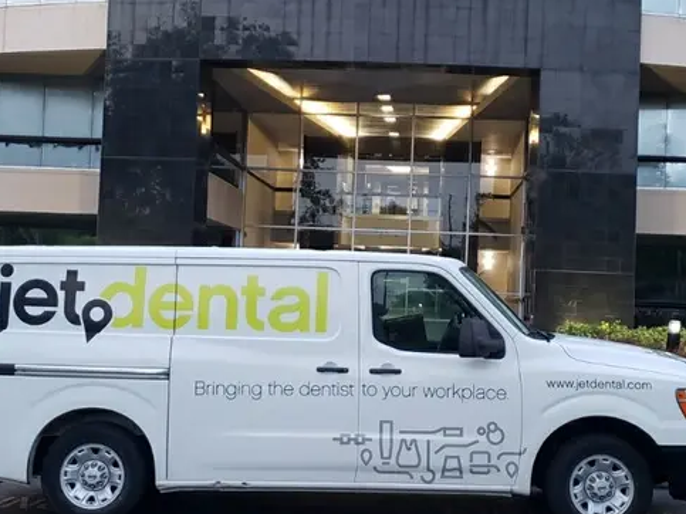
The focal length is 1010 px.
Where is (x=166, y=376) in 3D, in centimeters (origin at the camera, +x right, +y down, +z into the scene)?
(-120, 82, 701)

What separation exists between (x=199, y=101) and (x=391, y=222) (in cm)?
617

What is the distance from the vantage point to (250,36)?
71.4ft

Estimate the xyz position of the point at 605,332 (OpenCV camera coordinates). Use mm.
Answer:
(4998, 1444, 18989)

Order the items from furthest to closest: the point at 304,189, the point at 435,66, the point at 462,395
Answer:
1. the point at 304,189
2. the point at 435,66
3. the point at 462,395

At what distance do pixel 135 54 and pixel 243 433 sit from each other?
1654cm

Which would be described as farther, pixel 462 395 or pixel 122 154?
pixel 122 154

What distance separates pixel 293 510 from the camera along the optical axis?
7.73 metres

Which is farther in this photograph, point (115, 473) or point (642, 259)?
point (642, 259)

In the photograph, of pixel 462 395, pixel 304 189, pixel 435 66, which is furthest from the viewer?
pixel 304 189

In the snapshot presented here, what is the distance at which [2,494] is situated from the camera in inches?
323

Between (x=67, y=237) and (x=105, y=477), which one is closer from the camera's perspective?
(x=105, y=477)

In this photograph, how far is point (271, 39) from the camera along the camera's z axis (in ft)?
71.4

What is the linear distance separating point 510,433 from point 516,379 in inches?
14.3

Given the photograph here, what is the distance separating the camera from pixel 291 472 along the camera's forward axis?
6.90 m

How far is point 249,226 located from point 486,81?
717 cm

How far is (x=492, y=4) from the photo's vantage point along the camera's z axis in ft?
70.2

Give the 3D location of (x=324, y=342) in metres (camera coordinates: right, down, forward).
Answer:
(-0.12, 0.59, 6.97)

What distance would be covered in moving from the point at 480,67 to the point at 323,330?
1558 cm

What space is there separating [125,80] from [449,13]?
714 cm

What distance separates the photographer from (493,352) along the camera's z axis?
6.77 metres

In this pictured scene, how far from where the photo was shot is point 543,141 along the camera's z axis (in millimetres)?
21121

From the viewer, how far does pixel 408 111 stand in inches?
1027
